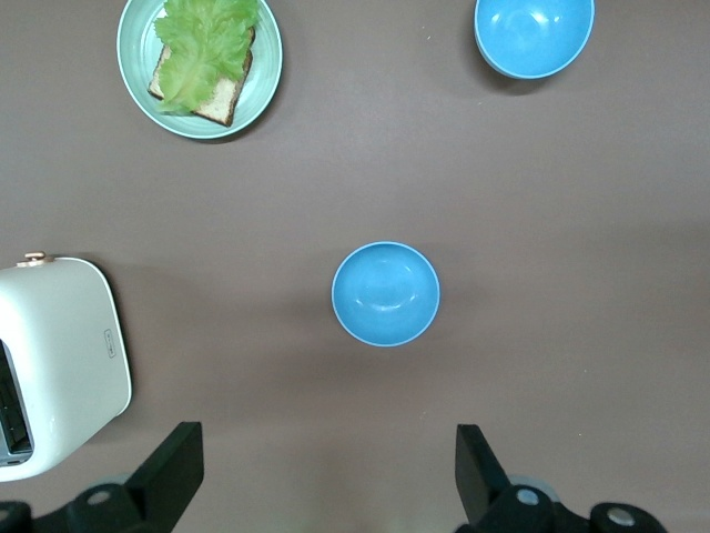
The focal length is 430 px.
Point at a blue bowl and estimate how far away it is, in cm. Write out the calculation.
Position in the image: (385, 283)
Opposite edges: (332, 293), (439, 293)
Size in pixels = 439 - 332 = 107 px
Physical size: about 13.6 cm
Distance = focal length * physical size / size in pixels = 430 * 13.6 / 107 = 54.7 cm
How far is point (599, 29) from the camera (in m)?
0.525
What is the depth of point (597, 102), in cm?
54.0
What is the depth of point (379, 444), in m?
0.625
